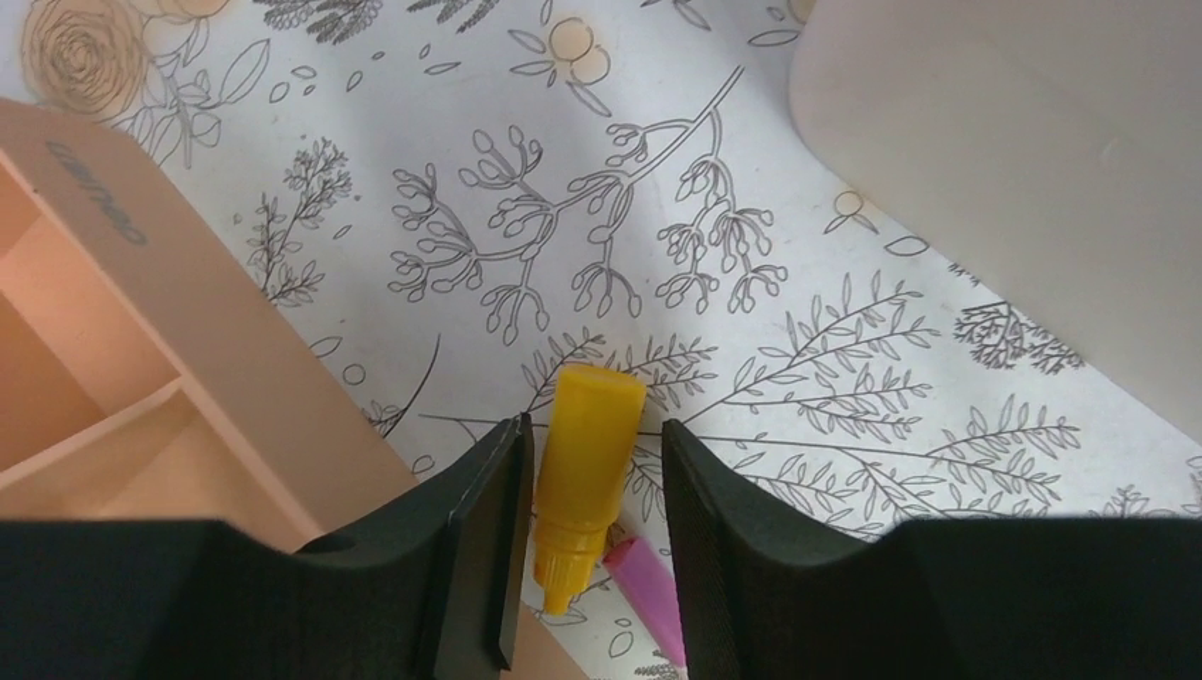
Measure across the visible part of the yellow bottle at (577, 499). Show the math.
Real span ~ 6.2 cm
Opposite edges: (554, 613), (605, 369)
Apparent span = sqrt((605 - 554)**2 + (613 - 369)**2) = 249 px
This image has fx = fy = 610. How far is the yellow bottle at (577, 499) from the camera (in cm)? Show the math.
Distance from the camera = focal length * real span / apparent span = 610 * 6.2 / 249 = 15.2 cm
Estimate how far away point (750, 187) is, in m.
0.144
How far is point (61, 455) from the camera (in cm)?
12.2
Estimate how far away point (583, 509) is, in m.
0.145
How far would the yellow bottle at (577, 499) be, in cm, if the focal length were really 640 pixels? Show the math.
Distance from the camera = focal length * real span / apparent span = 640 * 6.2 / 249 = 15.9 cm
